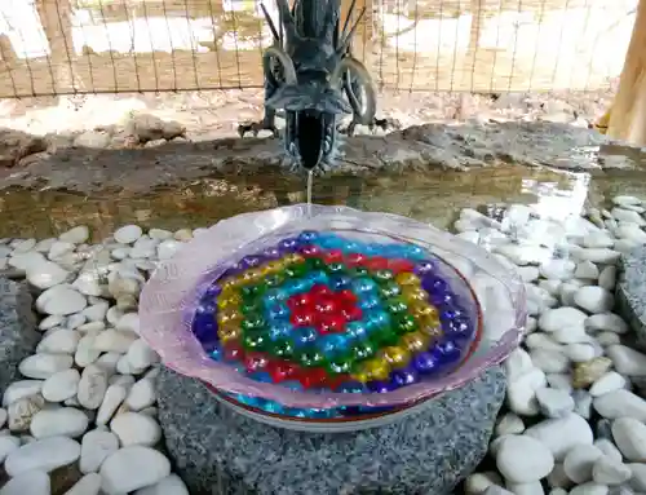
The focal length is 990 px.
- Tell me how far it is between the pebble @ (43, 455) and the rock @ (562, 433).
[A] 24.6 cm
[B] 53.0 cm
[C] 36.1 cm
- [B]
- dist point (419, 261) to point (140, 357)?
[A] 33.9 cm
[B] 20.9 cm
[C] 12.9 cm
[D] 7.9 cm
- [A]
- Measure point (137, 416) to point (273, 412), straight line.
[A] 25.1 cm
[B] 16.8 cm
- [B]
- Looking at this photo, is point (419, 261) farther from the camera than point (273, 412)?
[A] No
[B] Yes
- [B]
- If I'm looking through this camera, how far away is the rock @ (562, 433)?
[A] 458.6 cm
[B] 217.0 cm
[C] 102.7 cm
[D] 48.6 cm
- [C]
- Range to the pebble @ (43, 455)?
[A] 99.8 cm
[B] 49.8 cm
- [A]
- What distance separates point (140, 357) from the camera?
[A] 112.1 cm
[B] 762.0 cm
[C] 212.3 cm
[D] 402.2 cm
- [A]
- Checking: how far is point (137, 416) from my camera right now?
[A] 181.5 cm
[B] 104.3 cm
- [B]
